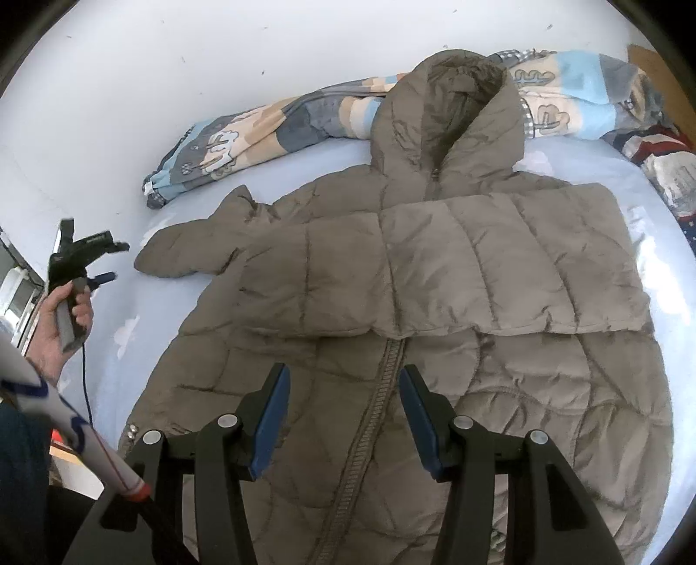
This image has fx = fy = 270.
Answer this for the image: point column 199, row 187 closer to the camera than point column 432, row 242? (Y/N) N
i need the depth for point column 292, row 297 0.189 m
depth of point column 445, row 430 0.068 m
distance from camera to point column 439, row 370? 0.167 m
